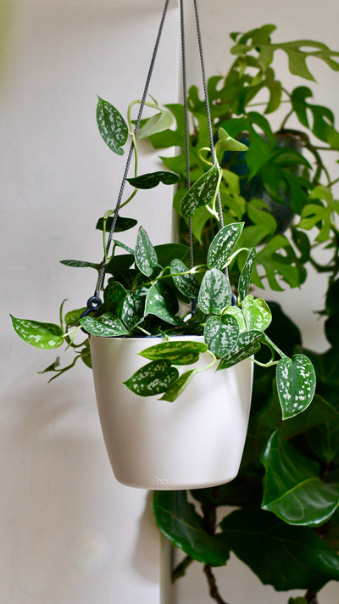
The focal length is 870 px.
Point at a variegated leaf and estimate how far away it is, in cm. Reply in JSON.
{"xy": [295, 384], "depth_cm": 91.9}
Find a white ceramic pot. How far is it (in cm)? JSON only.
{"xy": [168, 426], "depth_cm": 95.4}
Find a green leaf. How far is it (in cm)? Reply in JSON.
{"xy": [187, 528], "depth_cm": 132.9}
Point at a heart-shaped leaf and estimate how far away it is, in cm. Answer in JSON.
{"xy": [175, 351], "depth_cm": 91.1}
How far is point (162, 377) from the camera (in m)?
0.915
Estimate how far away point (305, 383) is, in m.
0.919
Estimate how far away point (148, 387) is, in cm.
91.4
